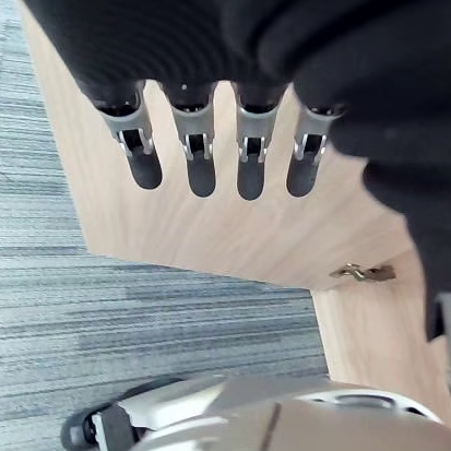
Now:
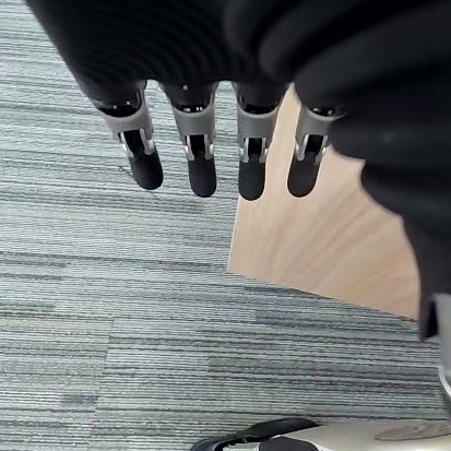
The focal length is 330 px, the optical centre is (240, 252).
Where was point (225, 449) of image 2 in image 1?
[93, 416]
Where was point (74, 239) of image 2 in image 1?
out of view
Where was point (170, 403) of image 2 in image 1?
[41, 385]
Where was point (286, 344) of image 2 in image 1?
[156, 315]
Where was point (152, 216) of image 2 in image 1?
[5, 200]
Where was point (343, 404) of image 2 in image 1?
[207, 360]
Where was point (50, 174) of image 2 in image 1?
out of view
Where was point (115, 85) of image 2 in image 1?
on the gripper
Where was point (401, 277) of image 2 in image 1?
[235, 250]
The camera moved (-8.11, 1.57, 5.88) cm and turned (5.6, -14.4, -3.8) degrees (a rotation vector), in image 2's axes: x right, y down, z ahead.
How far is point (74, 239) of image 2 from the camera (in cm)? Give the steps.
Same point in image 1: out of view, so can't triangulate
Depth by eye: about 56.6 cm
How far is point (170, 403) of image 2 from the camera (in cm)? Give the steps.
Same point in image 1: (41, 385)
Lens distortion: small
With the camera's turn undone = (41, 385) rotated by (-5.6, 14.4, 3.8) degrees = (127, 397)
Disparity in x = 127 - 170 = -43 px
Pixels from centre = 127 - 240 = -113 px
Depth = (focal length * move right - pixels from centre * move ahead) / disparity = (330 * (-8.11) - (-113) * 5.88) / (-43) = (-2676.3 - (-664.44)) / (-43) = -2011.86 / (-43) = 46.8 cm
